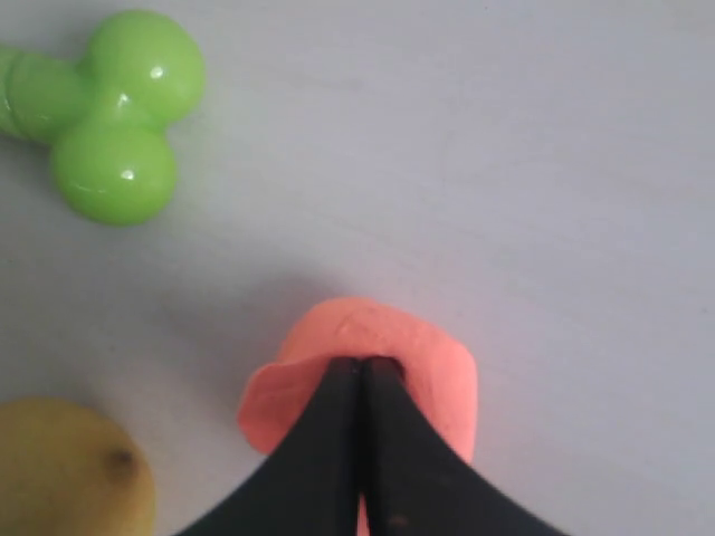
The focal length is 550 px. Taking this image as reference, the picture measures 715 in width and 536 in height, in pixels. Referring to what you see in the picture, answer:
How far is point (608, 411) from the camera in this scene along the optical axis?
0.138 meters

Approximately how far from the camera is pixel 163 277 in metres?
0.164

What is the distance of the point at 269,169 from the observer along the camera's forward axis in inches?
6.34

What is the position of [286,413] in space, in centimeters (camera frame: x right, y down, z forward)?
(-1.5, 3.6, 11.9)

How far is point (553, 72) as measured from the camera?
149mm

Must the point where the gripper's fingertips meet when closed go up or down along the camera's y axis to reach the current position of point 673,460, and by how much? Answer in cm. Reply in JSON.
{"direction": "down", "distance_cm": 1.8}

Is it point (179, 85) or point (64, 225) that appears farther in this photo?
point (64, 225)

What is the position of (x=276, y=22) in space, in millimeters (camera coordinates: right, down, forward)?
(-24, -67, 165)

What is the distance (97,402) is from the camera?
16.5 centimetres

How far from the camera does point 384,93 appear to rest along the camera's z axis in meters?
0.157

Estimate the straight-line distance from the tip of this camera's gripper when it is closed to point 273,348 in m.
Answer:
0.044

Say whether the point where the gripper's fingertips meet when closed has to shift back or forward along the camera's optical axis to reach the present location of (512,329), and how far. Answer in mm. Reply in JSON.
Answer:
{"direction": "forward", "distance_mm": 24}

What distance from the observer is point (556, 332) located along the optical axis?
142 mm

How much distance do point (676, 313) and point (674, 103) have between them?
5.4cm

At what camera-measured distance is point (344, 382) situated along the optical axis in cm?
10.2

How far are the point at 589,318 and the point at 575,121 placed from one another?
0.052 meters

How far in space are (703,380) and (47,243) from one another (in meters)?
0.187

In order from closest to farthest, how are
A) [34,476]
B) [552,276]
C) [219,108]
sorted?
[34,476] → [552,276] → [219,108]

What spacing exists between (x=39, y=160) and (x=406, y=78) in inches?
4.63

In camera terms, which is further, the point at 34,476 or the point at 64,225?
the point at 64,225

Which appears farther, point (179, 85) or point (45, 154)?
point (45, 154)

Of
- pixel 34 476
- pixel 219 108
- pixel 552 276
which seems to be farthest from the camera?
pixel 219 108

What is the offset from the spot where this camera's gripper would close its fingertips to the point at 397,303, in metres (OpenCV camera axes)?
(0.010, -0.018, 0.030)

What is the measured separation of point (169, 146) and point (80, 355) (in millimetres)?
69

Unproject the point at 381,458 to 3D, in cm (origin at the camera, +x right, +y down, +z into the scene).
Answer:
(0.4, 3.0, 7.8)

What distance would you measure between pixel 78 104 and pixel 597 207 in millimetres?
138

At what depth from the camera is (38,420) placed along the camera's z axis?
0.410 feet
